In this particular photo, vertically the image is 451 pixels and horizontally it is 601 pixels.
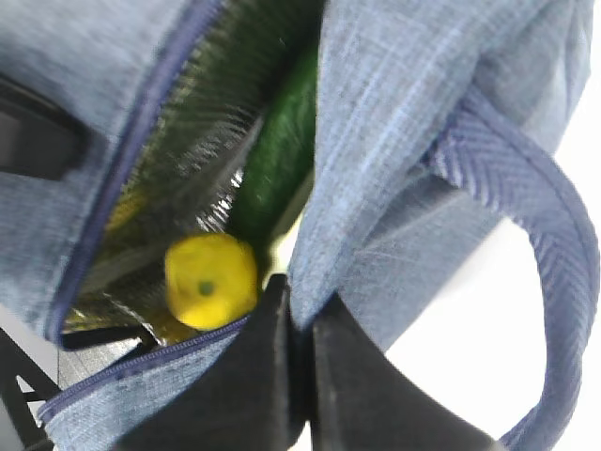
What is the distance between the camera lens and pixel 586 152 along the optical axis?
0.243 metres

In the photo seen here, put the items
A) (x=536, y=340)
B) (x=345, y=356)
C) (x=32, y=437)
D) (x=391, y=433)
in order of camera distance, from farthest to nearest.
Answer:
(x=32, y=437), (x=536, y=340), (x=345, y=356), (x=391, y=433)

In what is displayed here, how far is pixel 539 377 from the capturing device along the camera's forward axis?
0.841ft

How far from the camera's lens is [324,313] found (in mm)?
95

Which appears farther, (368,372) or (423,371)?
(423,371)

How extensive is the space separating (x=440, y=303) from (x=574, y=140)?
117mm

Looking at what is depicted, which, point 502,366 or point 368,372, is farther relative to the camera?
point 502,366

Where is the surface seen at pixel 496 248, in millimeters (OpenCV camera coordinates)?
(111, 23, 267)

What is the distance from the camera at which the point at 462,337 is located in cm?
27.6

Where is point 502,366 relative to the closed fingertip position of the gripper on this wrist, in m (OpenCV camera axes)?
(0.116, 0.065, 0.145)

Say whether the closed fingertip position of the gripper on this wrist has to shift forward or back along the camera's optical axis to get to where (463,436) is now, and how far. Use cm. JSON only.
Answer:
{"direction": "back", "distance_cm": 6.4}

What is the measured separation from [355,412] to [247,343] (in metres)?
0.027

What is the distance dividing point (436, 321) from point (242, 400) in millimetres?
238

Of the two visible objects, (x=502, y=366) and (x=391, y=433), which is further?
(x=502, y=366)

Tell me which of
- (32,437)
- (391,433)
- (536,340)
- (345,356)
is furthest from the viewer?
(32,437)

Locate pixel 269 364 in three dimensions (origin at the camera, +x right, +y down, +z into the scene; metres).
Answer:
(-0.006, 0.026, 0.077)

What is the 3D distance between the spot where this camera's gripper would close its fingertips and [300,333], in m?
0.027

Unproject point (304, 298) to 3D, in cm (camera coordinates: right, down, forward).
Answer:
(0.0, 1.9, 10.0)

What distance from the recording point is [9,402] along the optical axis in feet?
1.491

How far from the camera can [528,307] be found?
26.0cm

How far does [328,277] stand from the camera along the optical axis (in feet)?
0.328

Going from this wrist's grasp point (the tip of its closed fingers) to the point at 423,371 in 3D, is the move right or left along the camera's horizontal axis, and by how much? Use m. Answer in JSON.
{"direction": "right", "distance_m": 0.076}

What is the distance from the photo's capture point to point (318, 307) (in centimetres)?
9.6

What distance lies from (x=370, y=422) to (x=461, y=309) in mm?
234

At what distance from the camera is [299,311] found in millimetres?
97

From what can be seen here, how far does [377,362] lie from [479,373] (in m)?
0.225
